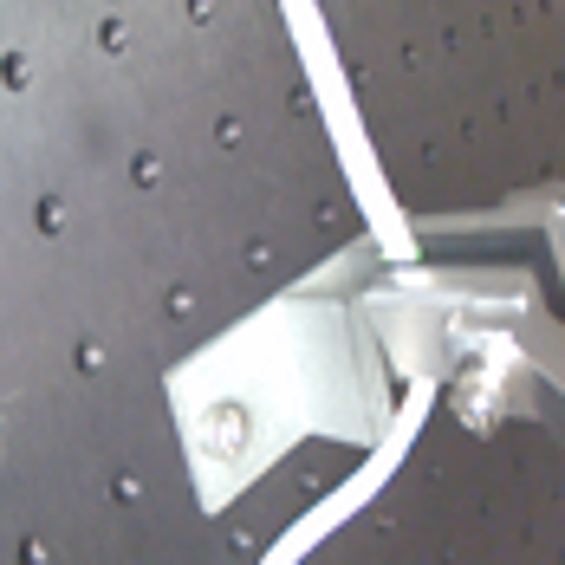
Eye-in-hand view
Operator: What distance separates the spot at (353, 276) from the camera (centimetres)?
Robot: 19.0
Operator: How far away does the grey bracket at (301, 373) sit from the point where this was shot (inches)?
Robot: 6.9
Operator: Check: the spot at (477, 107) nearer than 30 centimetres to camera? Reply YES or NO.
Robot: YES.
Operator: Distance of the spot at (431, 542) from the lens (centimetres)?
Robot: 22.0
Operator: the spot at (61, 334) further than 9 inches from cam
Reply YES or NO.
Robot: NO.
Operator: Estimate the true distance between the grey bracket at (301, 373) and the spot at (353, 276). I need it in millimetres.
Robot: 27
